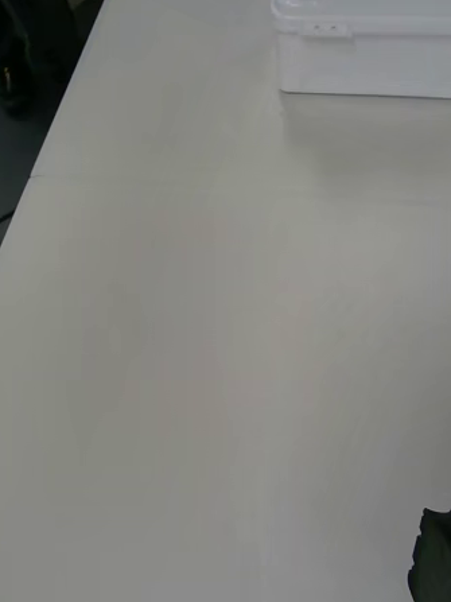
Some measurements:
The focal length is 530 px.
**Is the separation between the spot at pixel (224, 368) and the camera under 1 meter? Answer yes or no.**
Yes

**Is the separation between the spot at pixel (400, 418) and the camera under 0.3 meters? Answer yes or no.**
No

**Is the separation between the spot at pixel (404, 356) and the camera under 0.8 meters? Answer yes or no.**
Yes

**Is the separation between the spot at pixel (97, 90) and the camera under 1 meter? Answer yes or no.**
Yes

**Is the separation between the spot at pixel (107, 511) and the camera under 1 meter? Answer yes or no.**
Yes

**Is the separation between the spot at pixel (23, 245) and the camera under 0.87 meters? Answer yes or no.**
Yes

